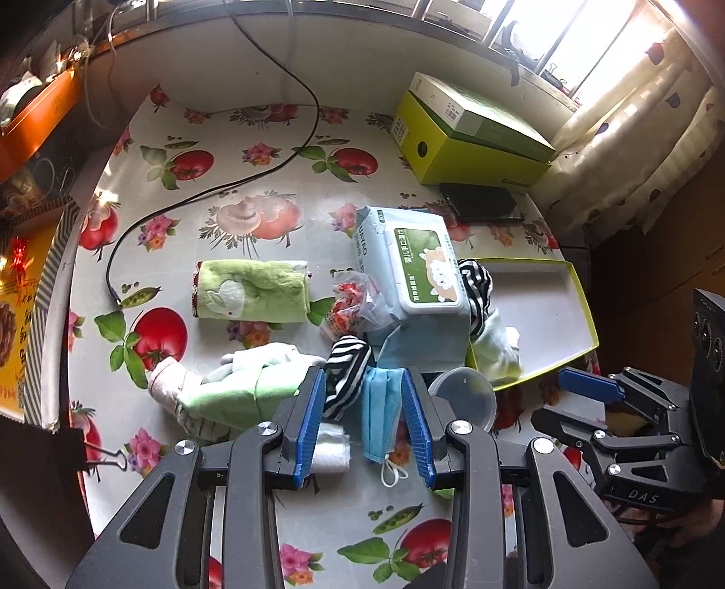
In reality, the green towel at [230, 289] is 56 millimeters wide.
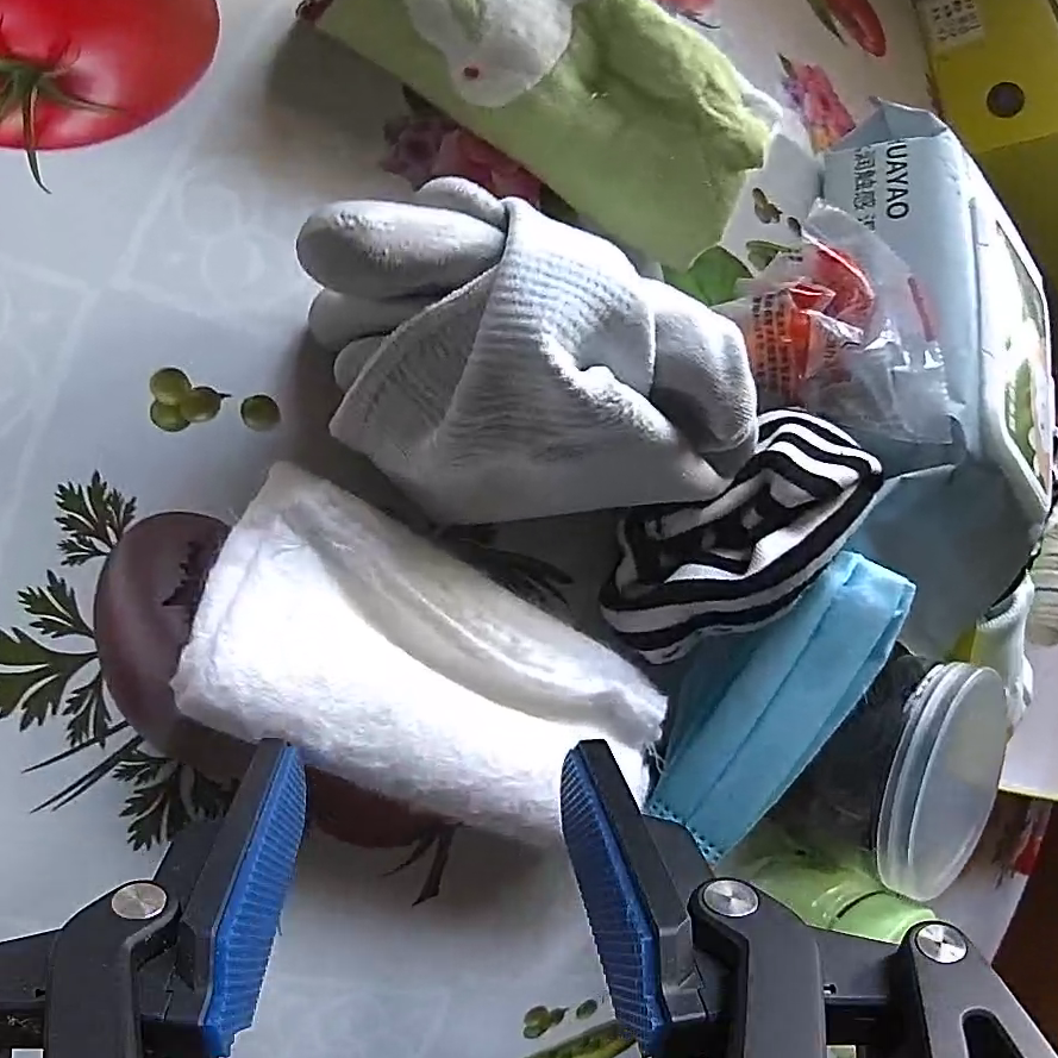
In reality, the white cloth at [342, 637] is 45 millimeters wide.
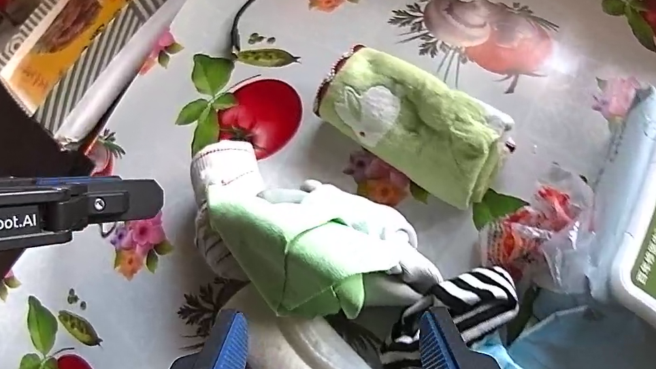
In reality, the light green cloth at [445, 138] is 56 millimeters wide.
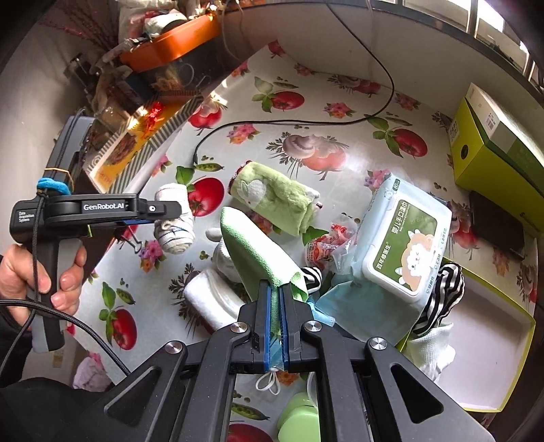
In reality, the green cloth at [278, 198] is 55 millimeters wide.
